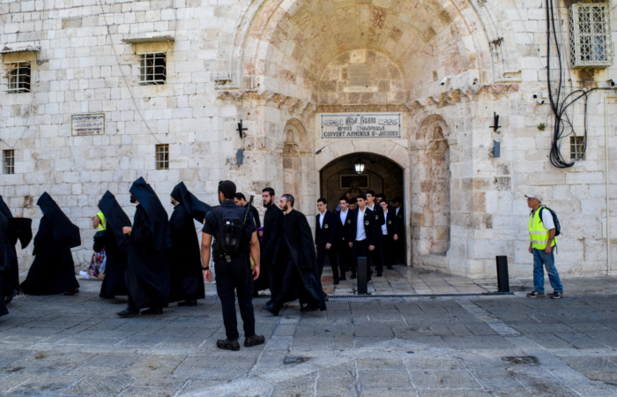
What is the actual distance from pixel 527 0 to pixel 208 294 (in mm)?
8496

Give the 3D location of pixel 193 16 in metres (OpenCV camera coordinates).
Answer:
(-2.45, -3.87, 9.87)

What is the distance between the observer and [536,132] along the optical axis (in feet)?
30.6

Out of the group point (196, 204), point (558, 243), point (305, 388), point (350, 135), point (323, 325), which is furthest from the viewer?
point (350, 135)

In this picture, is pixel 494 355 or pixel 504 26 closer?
pixel 494 355

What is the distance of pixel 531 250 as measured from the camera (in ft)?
25.4

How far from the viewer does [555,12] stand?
932 centimetres

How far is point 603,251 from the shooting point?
929 centimetres

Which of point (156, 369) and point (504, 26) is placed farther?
point (504, 26)

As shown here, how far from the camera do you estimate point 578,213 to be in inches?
366

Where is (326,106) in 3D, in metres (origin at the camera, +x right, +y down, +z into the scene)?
(0.45, -2.28, 11.47)

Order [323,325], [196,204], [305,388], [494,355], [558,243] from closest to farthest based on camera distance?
[305,388] → [494,355] → [323,325] → [196,204] → [558,243]

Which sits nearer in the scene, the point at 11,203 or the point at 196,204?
the point at 196,204

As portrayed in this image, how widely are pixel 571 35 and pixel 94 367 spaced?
10.0 meters

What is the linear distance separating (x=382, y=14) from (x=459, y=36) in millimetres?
1909

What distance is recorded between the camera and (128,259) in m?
6.52

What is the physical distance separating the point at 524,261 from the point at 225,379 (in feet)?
23.6

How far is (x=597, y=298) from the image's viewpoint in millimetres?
7387

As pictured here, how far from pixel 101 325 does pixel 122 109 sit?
5.59 meters

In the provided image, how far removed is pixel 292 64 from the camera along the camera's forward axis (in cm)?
1064

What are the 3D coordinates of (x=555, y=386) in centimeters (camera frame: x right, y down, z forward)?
(208, 158, 390)

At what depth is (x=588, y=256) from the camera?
9.28 meters

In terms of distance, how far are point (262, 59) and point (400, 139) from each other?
3911mm
